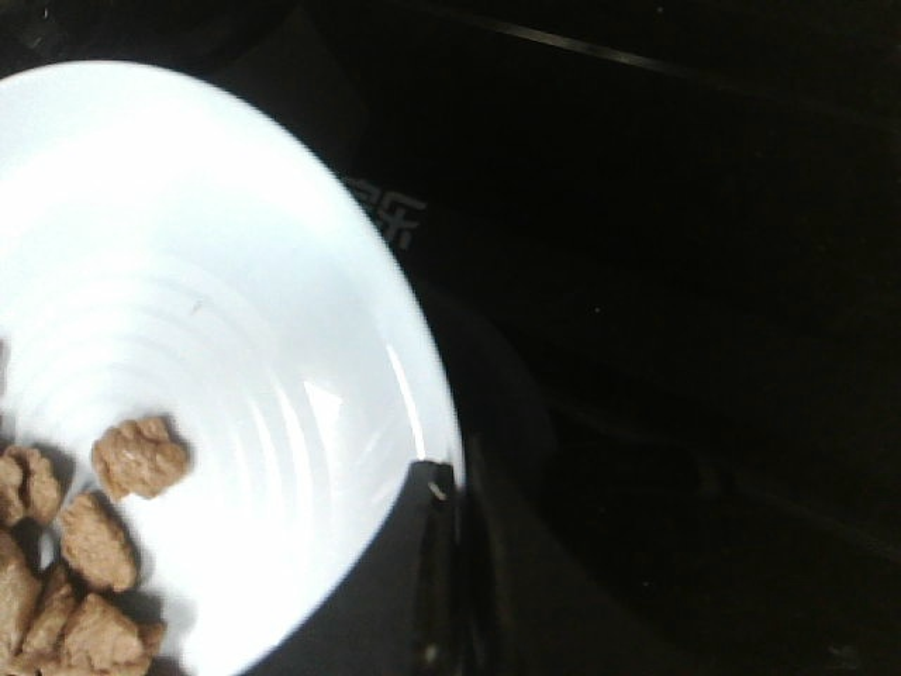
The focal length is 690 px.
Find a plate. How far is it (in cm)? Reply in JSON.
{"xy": [194, 278], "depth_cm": 14.5}
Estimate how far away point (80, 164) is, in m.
0.144
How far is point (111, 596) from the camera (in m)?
0.147
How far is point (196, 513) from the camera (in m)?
0.145
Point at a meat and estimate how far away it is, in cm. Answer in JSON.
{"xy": [135, 458], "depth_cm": 14.3}
